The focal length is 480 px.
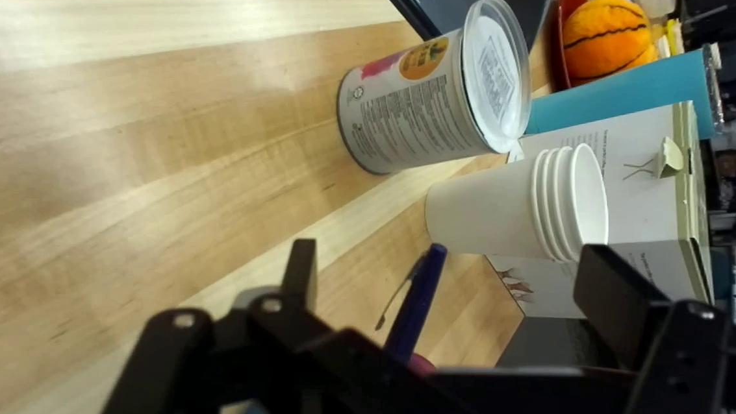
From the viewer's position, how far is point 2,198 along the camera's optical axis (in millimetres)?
161

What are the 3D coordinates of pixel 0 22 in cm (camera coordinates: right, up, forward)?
(-12.9, 6.5, 16.6)

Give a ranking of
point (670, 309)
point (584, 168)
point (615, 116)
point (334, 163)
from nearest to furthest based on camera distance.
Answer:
point (670, 309)
point (334, 163)
point (584, 168)
point (615, 116)

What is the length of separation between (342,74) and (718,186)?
6953 mm

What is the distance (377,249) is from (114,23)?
0.194m

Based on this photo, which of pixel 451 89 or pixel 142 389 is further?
pixel 451 89

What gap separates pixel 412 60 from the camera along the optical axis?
0.264m

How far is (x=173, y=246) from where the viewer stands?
206mm

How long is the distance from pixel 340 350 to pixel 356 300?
20.7 centimetres

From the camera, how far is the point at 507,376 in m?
0.094

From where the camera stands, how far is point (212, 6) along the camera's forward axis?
0.769 ft

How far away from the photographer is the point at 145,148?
0.201 metres

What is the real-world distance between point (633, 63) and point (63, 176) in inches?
25.78

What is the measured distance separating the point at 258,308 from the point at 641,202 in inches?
14.01

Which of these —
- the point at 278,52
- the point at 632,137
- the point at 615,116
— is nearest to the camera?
the point at 278,52

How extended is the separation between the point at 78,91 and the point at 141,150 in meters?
0.032

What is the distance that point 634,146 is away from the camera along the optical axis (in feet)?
1.366

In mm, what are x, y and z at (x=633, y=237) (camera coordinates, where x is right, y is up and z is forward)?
(197, -23, 356)

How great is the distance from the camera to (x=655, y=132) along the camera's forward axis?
1.353 feet

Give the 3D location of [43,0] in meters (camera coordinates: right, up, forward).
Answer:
(-0.122, 0.078, 0.177)

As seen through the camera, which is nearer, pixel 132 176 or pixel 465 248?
pixel 132 176

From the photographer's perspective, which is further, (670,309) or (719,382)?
(670,309)

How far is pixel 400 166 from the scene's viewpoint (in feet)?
0.981
